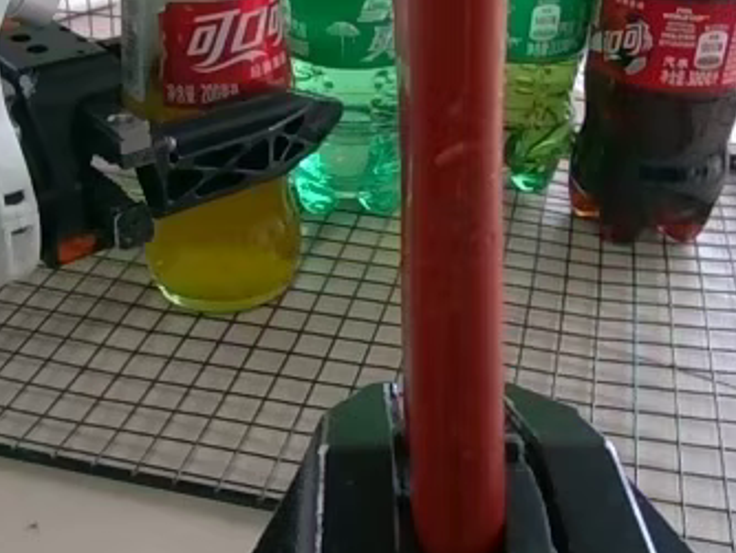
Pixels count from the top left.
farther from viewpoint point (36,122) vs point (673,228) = point (673,228)
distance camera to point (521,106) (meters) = 0.355
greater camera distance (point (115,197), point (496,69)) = point (115,197)
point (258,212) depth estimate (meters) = 0.291
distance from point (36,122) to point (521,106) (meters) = 0.198
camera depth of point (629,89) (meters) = 0.318
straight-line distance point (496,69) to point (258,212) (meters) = 0.232
